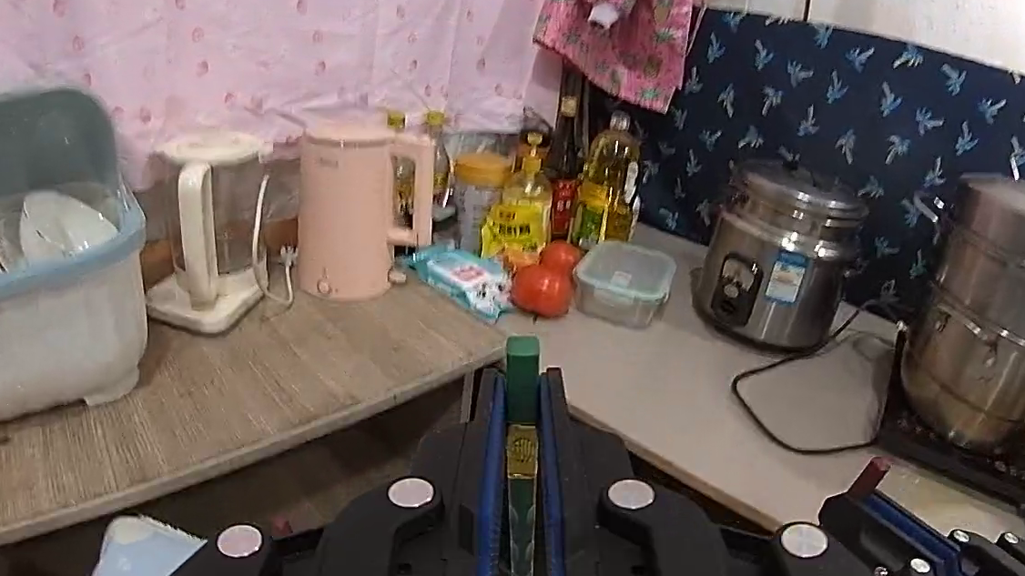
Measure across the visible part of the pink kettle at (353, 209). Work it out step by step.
Actual size ≈ 18.5 cm
Edges: (299, 208), (431, 212)
Size in pixels = √((431 - 299)² + (212 - 208)²) = 132 px
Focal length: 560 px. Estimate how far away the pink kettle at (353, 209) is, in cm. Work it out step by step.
Depth = focal length × actual size / size in pixels = 560 × 18.5 / 132 = 78.5 cm
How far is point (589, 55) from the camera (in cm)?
106.1
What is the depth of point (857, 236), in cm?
76.1
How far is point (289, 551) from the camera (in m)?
0.070
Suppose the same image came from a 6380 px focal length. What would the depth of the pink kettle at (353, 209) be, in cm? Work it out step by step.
Depth = focal length × actual size / size in pixels = 6380 × 18.5 / 132 = 894.2 cm
